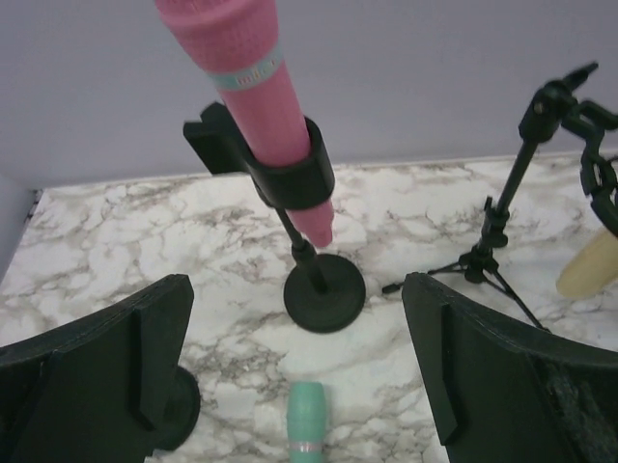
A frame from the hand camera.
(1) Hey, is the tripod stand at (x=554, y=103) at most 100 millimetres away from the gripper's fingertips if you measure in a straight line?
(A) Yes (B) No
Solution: B
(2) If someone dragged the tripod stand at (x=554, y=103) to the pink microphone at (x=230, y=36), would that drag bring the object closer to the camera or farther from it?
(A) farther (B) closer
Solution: B
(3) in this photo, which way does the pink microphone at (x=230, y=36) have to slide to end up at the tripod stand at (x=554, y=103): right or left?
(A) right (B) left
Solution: A
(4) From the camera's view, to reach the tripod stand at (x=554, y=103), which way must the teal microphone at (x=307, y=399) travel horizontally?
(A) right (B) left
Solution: A
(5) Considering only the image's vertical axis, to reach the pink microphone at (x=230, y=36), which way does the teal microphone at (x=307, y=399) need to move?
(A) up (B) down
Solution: A
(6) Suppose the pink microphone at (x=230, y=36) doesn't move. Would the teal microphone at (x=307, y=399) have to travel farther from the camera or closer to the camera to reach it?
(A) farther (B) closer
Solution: B
